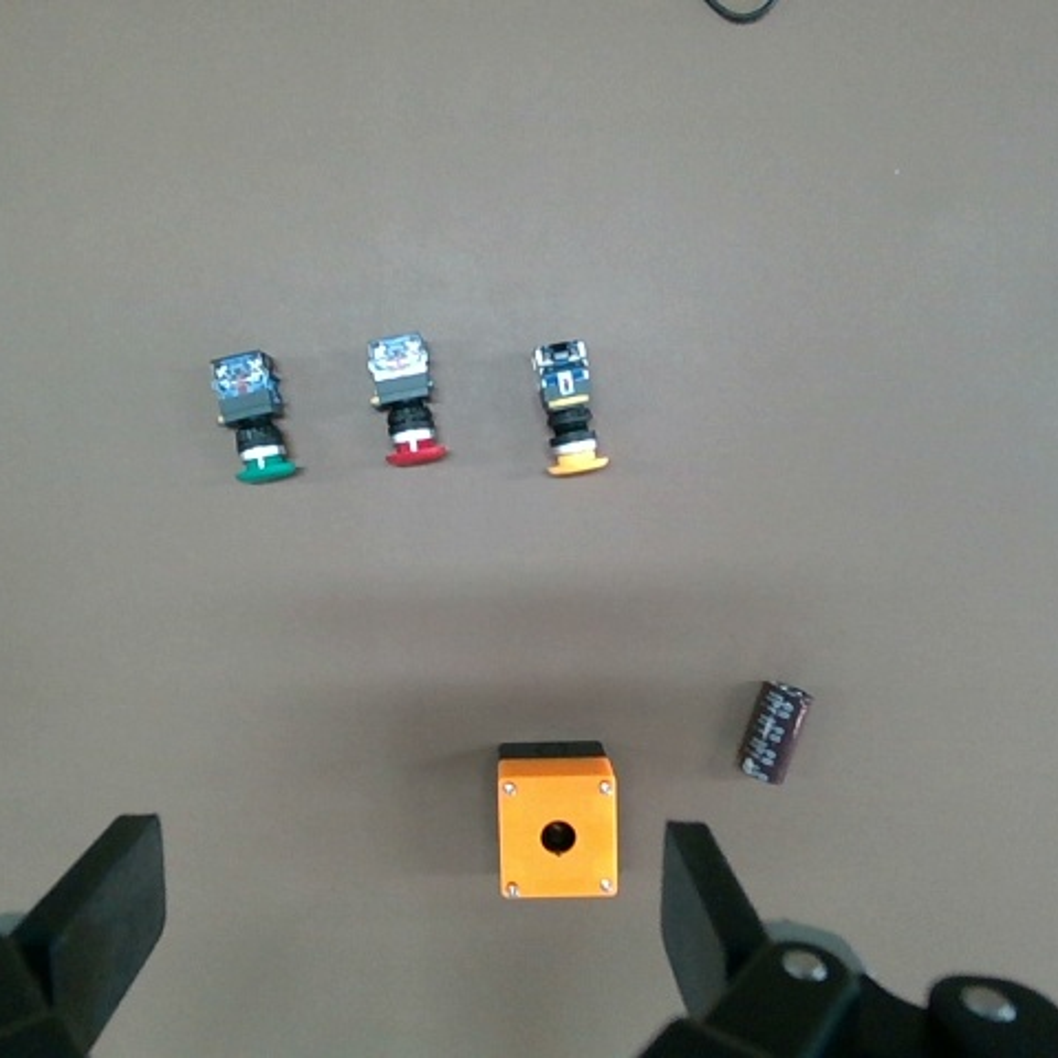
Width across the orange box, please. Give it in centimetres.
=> 7.2 cm
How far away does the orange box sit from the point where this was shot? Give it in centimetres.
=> 52.0 cm
